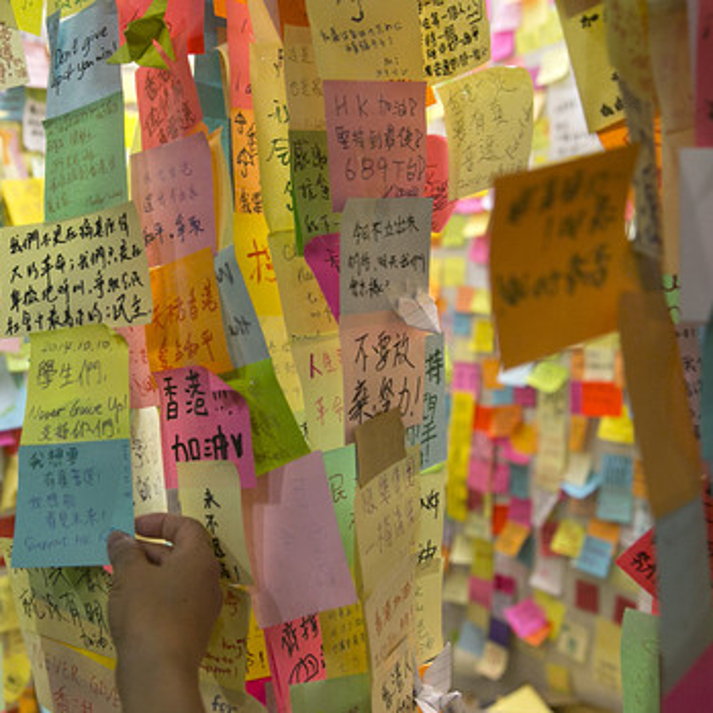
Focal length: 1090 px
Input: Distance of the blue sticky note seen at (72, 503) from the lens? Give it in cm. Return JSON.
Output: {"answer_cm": 64.8}
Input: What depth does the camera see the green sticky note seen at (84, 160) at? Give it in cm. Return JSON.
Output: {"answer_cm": 66.0}
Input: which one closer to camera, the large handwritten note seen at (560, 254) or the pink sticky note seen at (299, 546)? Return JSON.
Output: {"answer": "large handwritten note"}
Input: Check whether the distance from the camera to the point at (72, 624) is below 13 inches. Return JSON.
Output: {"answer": false}
